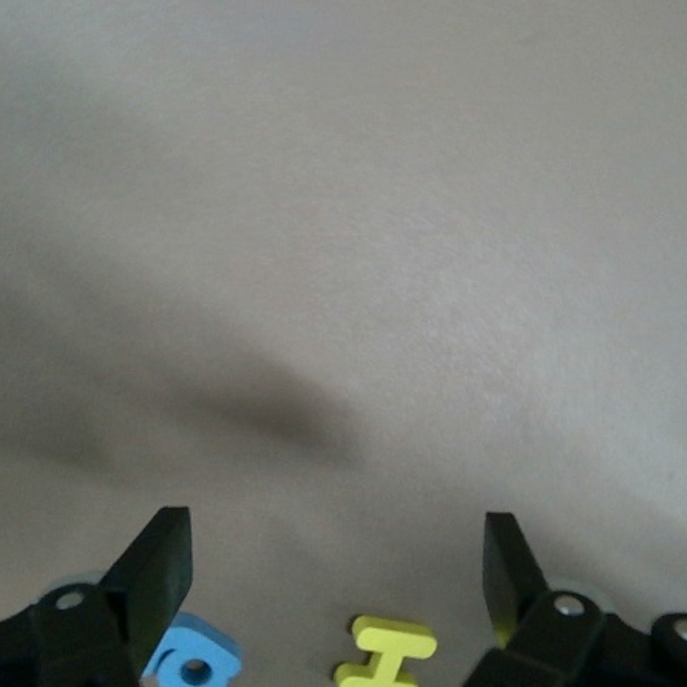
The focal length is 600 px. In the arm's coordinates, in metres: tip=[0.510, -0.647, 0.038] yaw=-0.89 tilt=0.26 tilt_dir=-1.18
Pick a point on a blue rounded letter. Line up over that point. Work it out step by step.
Blue rounded letter: at (193, 658)
Where the gripper would land: (313, 482)
Offset right in the image ≈ -0.043 m
Offset up in the image ≈ -0.055 m
Image right, in the arm's axes = (cos(yaw), sin(yaw)) = (cos(-0.89), sin(-0.89)) = (0.629, -0.777)
Image up, in the arm's axes = (-sin(yaw), cos(yaw)) = (0.777, 0.629)
Move = offset right × image right + offset up × image up = -0.043 × (0.629, -0.777) + (-0.055) × (0.777, 0.629) = (-0.070, -0.001) m
Goal = tip + move = (0.510, -0.647) + (-0.070, -0.001) = (0.440, -0.648) m
Length of the move = √((-0.070)² + (-0.001)²) = 0.070 m
Already lined up (within 0.02 m)? 0.070 ≥ 0.02, so no
